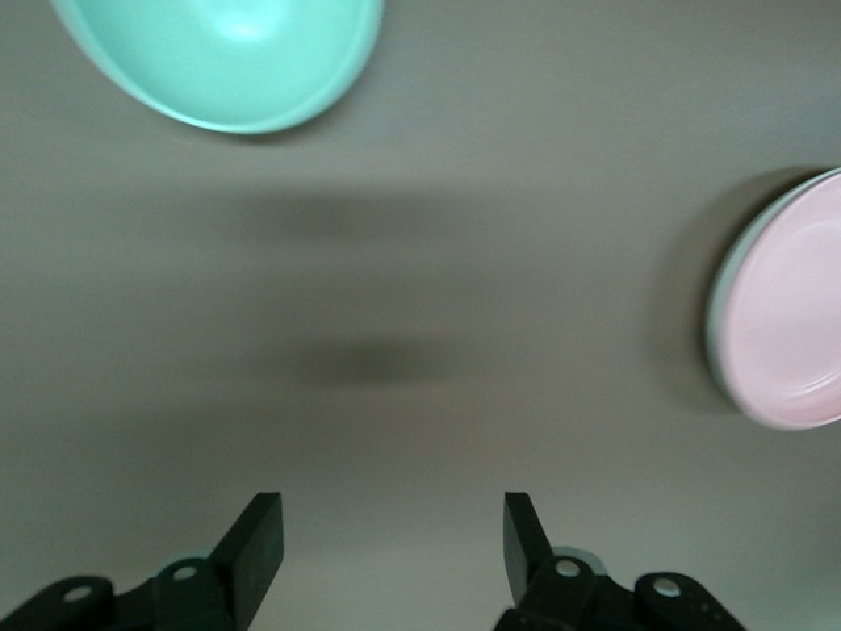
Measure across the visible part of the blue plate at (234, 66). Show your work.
Real span ≈ 12.6 cm
Edges: (99, 67), (363, 67)
Apparent span = 363 − 99 = 264 px
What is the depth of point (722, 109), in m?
0.34
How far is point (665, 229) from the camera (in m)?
0.36
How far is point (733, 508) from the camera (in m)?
0.47
